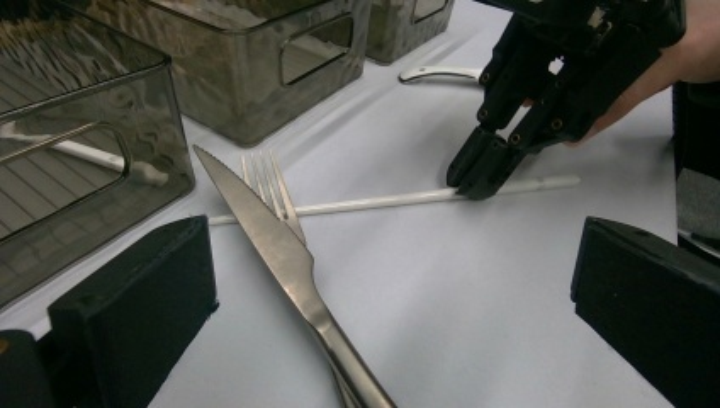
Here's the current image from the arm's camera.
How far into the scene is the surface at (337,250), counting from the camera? Approximately 198 mm
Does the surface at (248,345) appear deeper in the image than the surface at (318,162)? No
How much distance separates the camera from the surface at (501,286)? Approximately 195 mm
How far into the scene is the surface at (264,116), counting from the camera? Approximately 243 mm
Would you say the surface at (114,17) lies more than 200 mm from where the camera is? Yes
